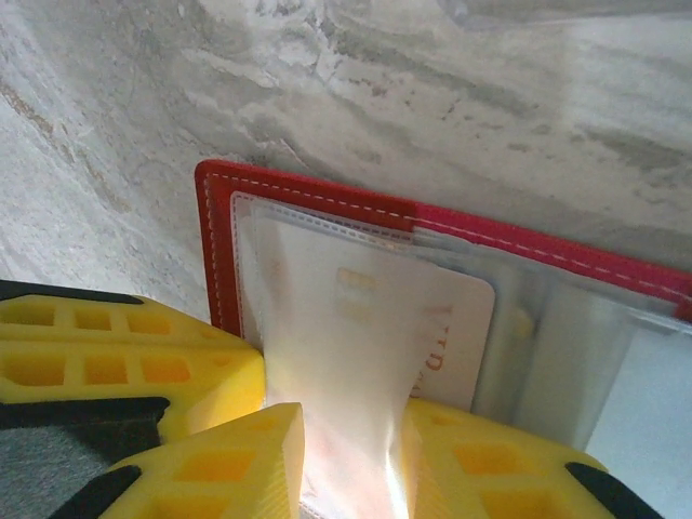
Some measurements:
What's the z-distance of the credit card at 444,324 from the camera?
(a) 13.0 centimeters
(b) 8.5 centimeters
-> (b)
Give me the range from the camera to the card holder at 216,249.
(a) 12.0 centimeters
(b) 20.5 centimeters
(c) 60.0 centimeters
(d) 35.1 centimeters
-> (a)
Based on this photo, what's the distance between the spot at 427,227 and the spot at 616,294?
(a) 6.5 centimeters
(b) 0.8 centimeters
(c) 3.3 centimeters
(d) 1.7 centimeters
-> (c)
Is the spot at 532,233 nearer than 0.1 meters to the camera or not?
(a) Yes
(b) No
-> (a)
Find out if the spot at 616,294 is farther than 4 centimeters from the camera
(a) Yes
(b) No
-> (a)
